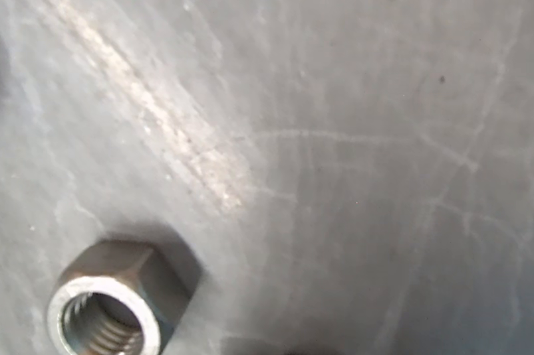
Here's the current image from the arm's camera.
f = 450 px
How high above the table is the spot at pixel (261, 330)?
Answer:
About 0.0 cm.
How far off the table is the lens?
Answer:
About 7.9 cm.
